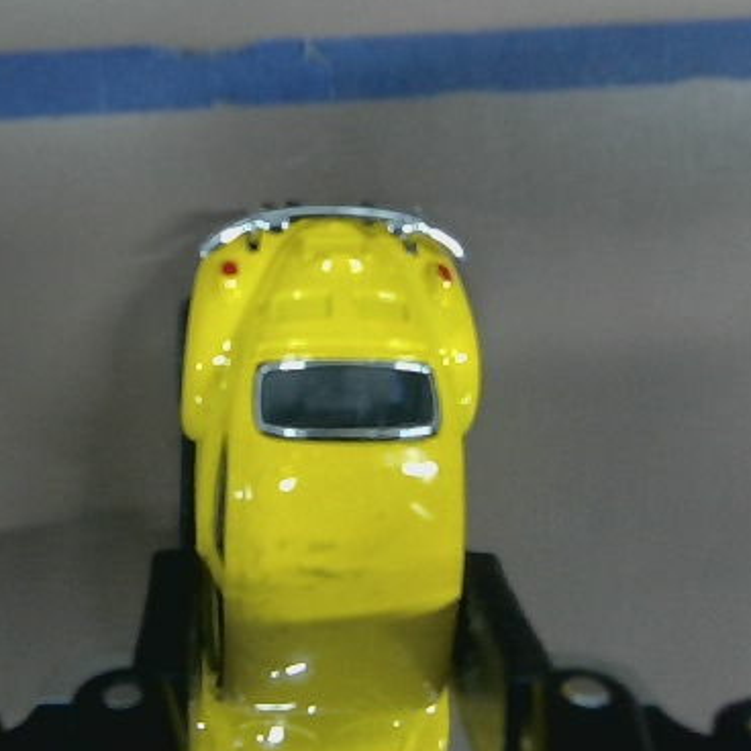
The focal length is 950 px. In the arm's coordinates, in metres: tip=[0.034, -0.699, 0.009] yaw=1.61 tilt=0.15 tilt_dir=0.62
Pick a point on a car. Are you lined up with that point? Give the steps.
Car: at (331, 339)
Going straight down, the gripper lands at: (302, 537)
Gap right in the picture ≈ 0.000 m
Gap up in the picture ≈ 0.051 m
Picture right, in the arm's axes = (cos(yaw), sin(yaw)) = (cos(1.61), sin(1.61)) = (-0.039, 0.999)
Picture up, in the arm's axes = (-sin(yaw), cos(yaw)) = (-0.999, -0.039)
Move = gap right * picture right + gap up * picture up = 0.000 * (-0.039, 0.999) + 0.051 * (-0.999, -0.039) = (-0.051, -0.002) m
New position = tip + move = (0.034, -0.699) + (-0.051, -0.002) = (-0.017, -0.701) m
Distance to move = sqrt((-0.051)^2 + (-0.002)^2) = 0.051 m
Lined up (within 0.02 m)? 0.051 >= 0.02, so no
